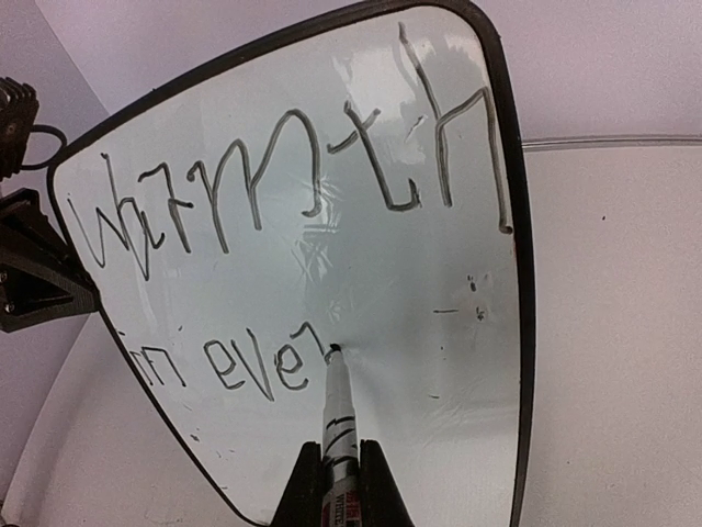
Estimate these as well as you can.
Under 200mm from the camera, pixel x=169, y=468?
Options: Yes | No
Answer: No
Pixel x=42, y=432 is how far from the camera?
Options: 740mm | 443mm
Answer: 443mm
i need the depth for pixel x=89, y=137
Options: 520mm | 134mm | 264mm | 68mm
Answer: 134mm
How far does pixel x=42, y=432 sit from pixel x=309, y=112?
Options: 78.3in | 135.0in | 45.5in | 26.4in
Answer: 26.4in
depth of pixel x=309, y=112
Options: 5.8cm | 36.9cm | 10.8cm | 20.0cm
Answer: 10.8cm
